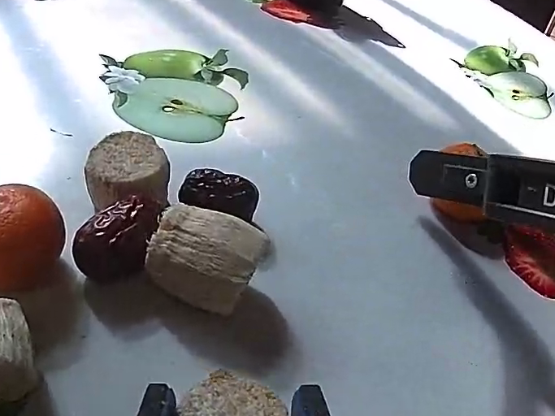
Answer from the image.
- To place a cup beside the red date @ (112, 240) on the side away from the tangerine @ (13, 229), should it go right or left of the red date @ (112, 240) in the image?
A: right
B: left
- A
- In a horizontally flipped copy of this photo, which side would the tangerine @ (13, 229) be on compared with the red date @ (112, 240), right or left?
A: left
B: right
- B
